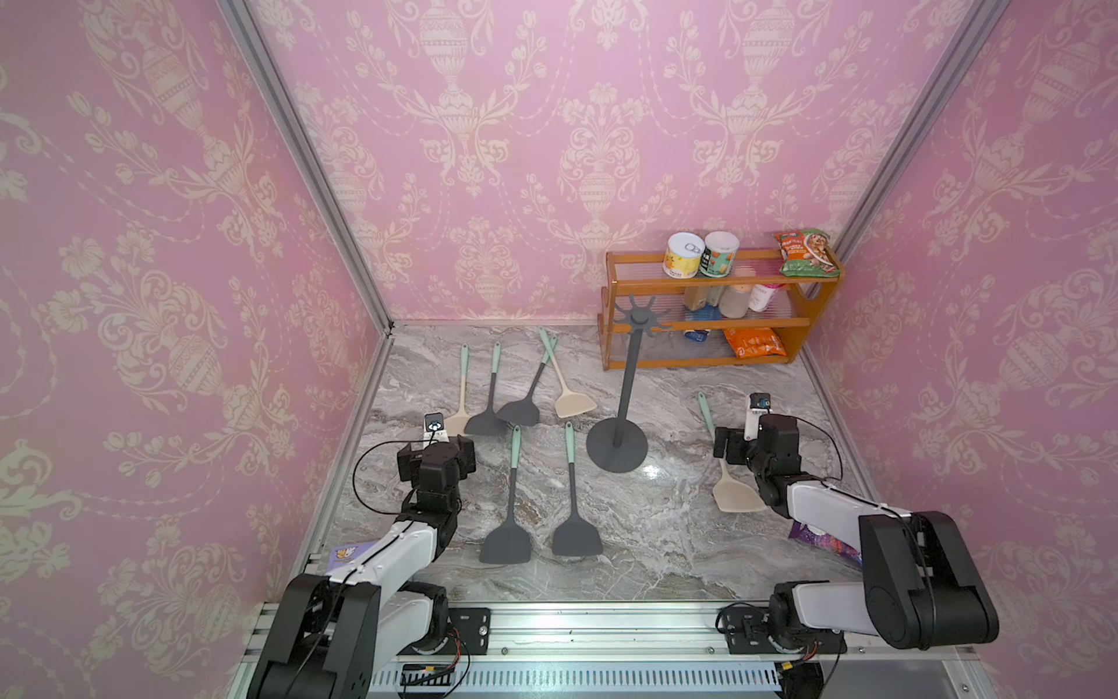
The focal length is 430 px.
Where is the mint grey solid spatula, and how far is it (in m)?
(579, 536), 0.835 m
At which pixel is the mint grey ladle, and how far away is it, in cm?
(509, 542), 85.5 cm
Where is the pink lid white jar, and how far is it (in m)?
(735, 300), 1.007 m
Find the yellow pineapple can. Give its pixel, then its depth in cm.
(682, 259), 87.6 cm
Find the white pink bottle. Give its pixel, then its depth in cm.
(762, 293), 98.5 cm
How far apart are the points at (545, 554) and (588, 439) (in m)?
0.26
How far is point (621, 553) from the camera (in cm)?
84.0
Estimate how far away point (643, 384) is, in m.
1.10
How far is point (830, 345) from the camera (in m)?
1.14
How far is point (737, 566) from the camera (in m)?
0.82
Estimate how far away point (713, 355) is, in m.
1.14
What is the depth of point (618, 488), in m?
0.92
